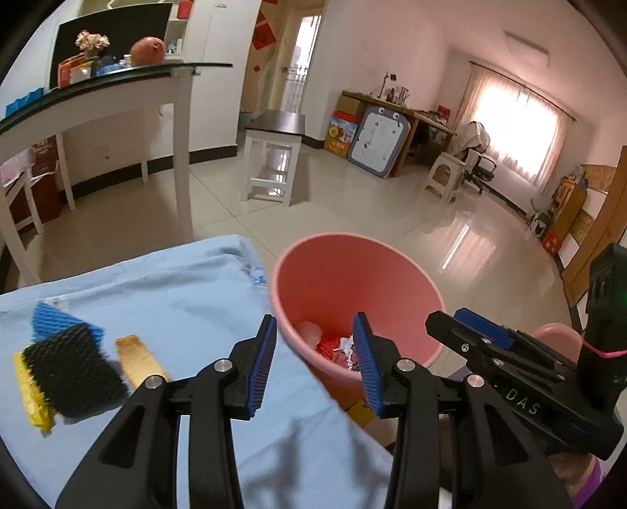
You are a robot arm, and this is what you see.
The camera sees pixel (329,191) at a depth of 1.72 m.
Along the optical axis, pixel (271,78) is offset behind pixel (406,197) by 0.56 m.
From the viewpoint of this photo, pixel (457,156) is 3.30 m away.
Seen from the camera, pixel (167,125) lies at a depth of 1.30 m.
The depth of pixel (395,407) is 0.06 m.
The photo places pixel (221,203) at a depth of 1.32 m.
